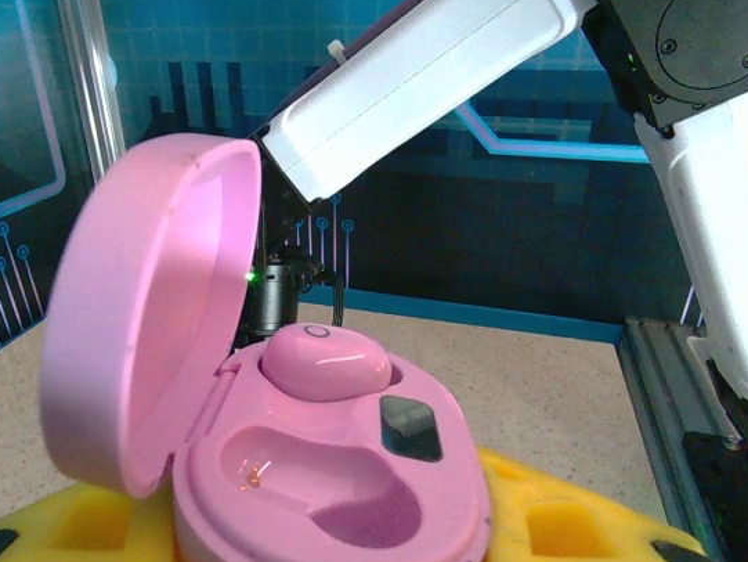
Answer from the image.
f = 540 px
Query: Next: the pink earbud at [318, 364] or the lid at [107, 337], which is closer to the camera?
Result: the lid
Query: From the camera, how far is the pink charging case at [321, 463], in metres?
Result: approximately 0.073m
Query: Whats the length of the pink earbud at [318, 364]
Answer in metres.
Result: approximately 0.022m
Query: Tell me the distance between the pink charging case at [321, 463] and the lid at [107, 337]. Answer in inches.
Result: approximately 1.3in
